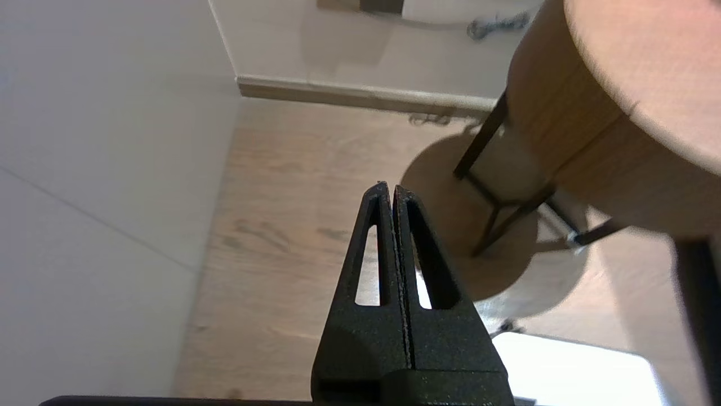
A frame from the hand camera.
Which object lies further away from the lens, the spot at (234,304) or the spot at (551,378)? Answer: The spot at (234,304)
Does the camera see the spot at (411,48) at a greater distance than the spot at (566,380)? Answer: Yes
I'm wondering how far the spot at (566,380) is from the spot at (551,378). Report lengths in millimeters. Answer: 26 millimetres
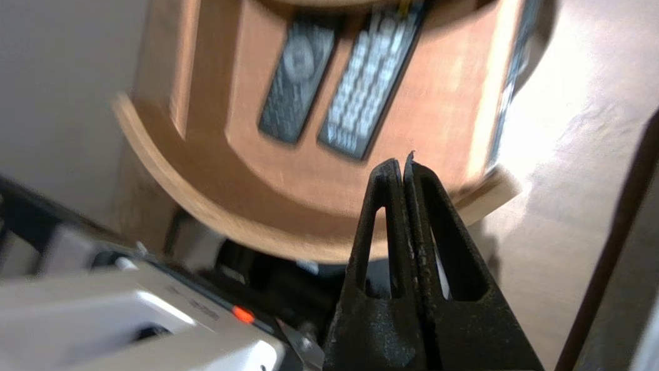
Which object lies further away from the lens, the spot at (59,253) or the spot at (491,81)? Answer: The spot at (59,253)
Does the camera see the spot at (307,204) at a greater distance than the spot at (168,160)? Answer: Yes
I'm wondering how far the spot at (648,24) is from the spot at (491,81). Report lengths in millimeters. Answer: 613 millimetres
